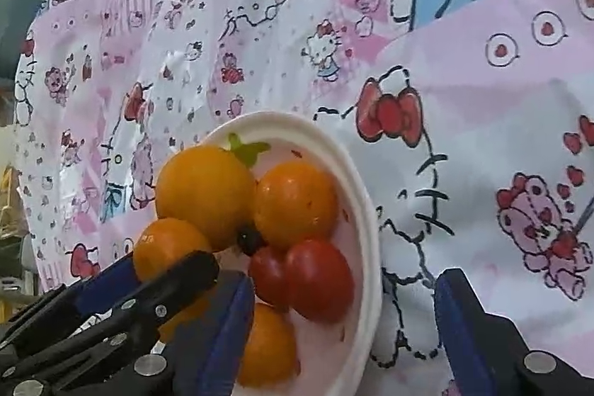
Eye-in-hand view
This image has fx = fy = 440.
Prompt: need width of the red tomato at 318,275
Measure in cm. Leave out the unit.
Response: 3.0

